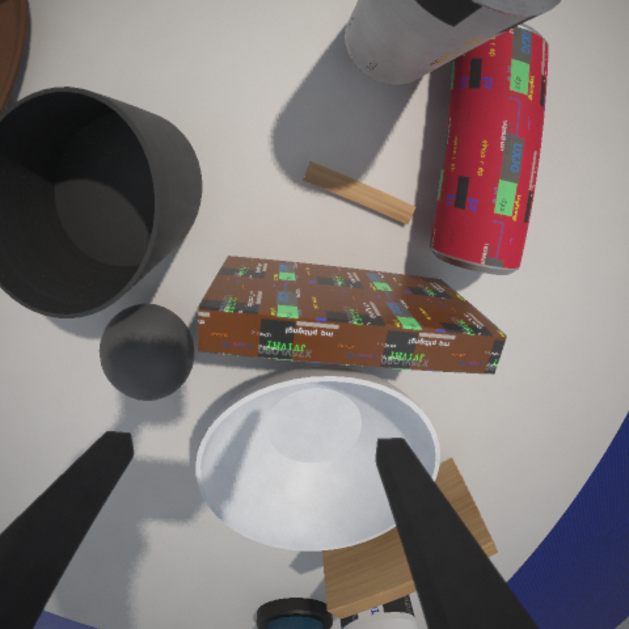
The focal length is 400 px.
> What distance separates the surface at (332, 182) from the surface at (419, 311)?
8.8 cm
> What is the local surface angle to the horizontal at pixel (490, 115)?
34°
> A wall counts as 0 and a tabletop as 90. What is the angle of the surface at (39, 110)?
0°
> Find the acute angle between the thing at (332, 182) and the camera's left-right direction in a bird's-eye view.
22°
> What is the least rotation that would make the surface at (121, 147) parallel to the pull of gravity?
90°
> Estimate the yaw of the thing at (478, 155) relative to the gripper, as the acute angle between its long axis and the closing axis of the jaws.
85°
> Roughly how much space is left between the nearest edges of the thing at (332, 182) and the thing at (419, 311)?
3.1 cm
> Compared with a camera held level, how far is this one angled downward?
68°
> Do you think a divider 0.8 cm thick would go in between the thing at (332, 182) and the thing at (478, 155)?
yes
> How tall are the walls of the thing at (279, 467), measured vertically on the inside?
5.3 cm
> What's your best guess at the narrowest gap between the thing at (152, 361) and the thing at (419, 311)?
2.6 cm
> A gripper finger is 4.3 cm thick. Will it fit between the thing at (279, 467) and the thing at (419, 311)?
no
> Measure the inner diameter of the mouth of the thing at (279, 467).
14.1 cm
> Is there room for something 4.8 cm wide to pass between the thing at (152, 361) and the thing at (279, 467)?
no
